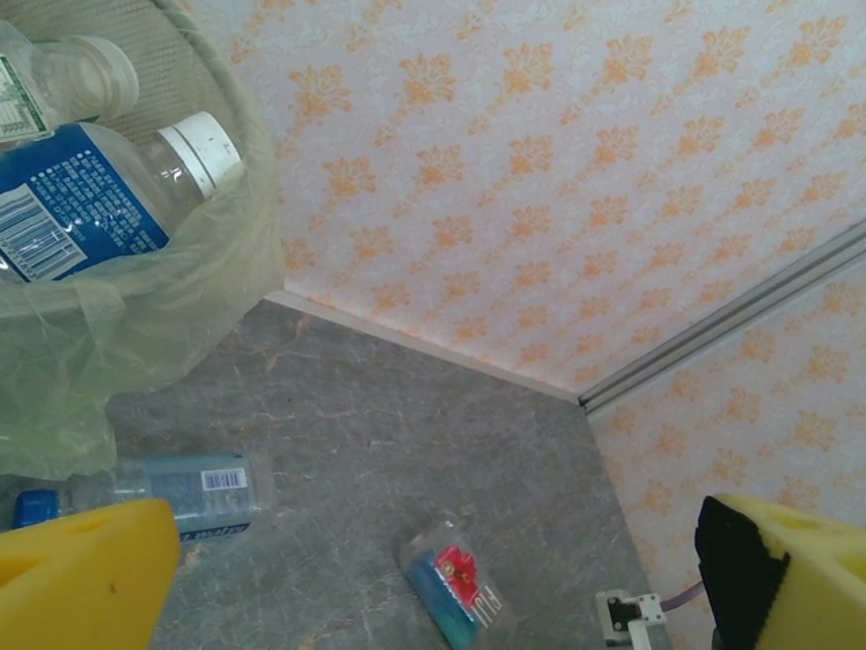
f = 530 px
- up or down in the picture so the gripper points at the white cap at (203, 145)
Reply in plain English.
- In the wrist camera frame, the gripper points at the white cap at (203, 145) by going up.
- Under 25 cm from my fingertips to the blue cap at (34, 504)? Yes or no?
- no
- Guess how far the white cap at (203, 145) is from the lens. Reply in plain English.
- The scene depth at the white cap at (203, 145) is 21 cm.
- Could you work out how far sideways the hand has to go to line up with the white cap at (203, 145)? Reply in plain English.
- The left/right displacement of the white cap at (203, 145) relative to the tool tip is 9 cm left.
